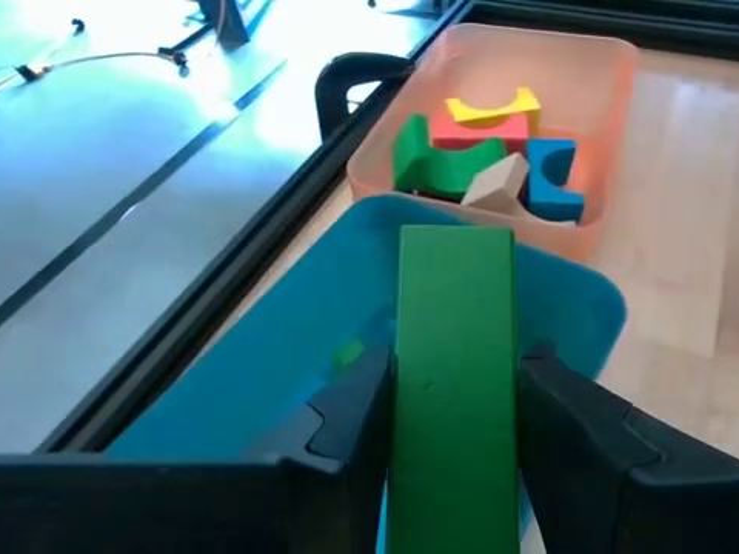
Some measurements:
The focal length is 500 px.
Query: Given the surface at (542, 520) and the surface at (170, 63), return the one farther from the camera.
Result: surface at (170, 63)
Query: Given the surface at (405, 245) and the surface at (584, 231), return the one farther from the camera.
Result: surface at (584, 231)
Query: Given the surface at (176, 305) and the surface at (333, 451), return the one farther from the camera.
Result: surface at (176, 305)
